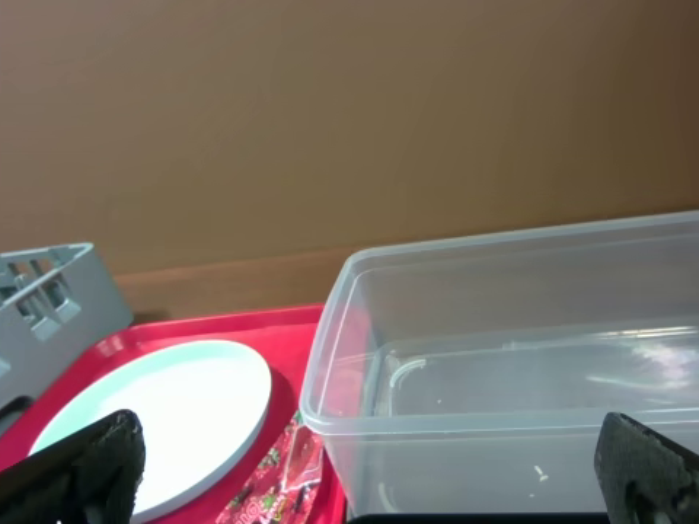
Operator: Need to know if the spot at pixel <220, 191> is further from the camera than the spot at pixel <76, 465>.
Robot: Yes
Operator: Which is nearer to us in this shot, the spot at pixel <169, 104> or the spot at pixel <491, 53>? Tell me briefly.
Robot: Closer: the spot at pixel <491, 53>
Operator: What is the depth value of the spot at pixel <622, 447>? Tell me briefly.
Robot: Somewhere near 3.3 in.
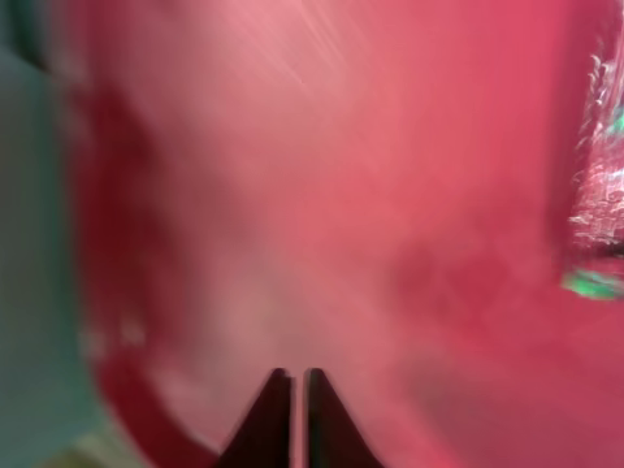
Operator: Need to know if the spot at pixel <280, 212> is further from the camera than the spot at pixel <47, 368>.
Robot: No
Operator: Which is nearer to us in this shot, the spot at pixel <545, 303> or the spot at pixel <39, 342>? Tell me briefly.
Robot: Closer: the spot at pixel <545, 303>
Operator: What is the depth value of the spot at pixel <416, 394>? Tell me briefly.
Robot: Somewhere near 4.6 in.
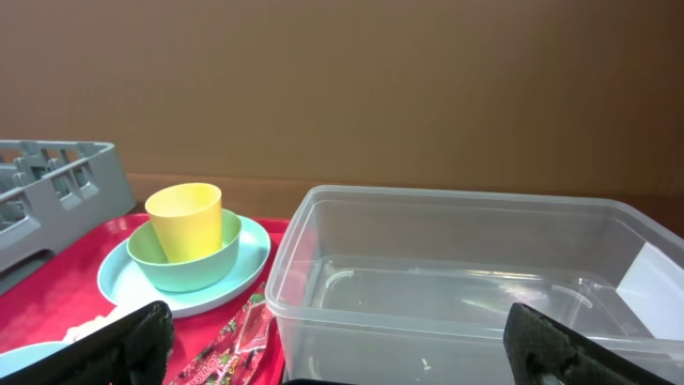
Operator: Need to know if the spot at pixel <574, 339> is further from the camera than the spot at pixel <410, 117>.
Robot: No
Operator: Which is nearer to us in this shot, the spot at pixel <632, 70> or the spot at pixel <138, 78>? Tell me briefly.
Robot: Closer: the spot at pixel <632, 70>
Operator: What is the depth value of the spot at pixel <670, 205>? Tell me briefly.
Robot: Somewhere near 21.2 in.
